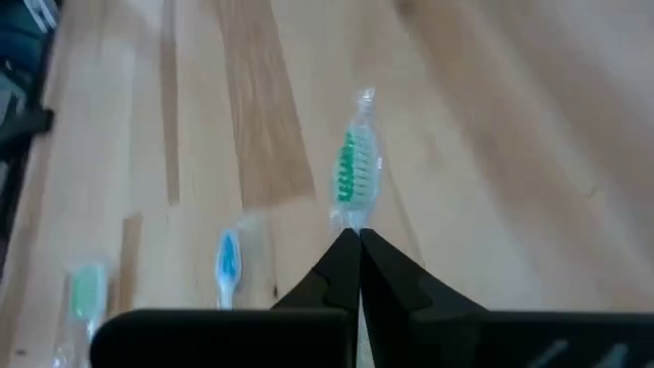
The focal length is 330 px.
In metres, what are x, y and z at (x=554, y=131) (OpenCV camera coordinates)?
(0.117, -0.028, 0.169)

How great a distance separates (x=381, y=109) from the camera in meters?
0.202

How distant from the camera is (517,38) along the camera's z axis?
19.7cm

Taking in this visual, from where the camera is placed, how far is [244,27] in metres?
0.270

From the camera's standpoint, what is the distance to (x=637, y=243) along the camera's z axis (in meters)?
0.140

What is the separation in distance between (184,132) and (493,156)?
0.203 meters

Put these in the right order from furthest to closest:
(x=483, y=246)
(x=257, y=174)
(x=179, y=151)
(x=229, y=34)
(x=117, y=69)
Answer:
(x=117, y=69), (x=229, y=34), (x=179, y=151), (x=257, y=174), (x=483, y=246)

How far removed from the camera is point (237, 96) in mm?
240

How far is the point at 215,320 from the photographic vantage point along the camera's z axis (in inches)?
1.36

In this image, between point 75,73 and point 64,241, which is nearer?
point 64,241

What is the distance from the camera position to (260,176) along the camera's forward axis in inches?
8.12

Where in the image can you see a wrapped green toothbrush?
(356, 176)

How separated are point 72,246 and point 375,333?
23.4 centimetres

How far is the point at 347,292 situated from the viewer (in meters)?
0.064

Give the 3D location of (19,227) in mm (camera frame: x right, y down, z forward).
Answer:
(-229, 32, 244)

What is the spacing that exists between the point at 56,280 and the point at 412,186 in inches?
9.26

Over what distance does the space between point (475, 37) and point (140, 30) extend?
29.3 cm

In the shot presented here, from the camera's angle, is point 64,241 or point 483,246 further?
point 64,241
